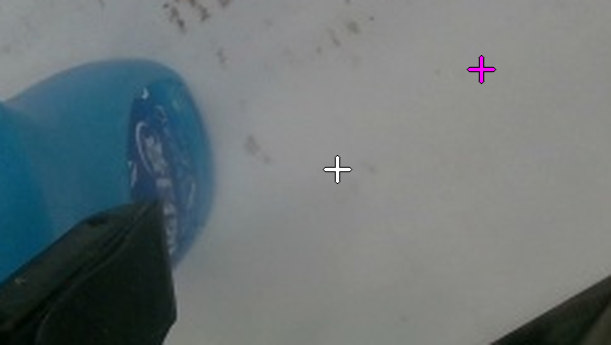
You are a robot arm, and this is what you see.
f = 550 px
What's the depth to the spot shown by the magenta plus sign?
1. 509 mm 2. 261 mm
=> 2
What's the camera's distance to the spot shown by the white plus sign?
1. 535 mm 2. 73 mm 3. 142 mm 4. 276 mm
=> 4
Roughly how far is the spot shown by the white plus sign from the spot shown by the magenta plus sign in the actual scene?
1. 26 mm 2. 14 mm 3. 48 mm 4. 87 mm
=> 4
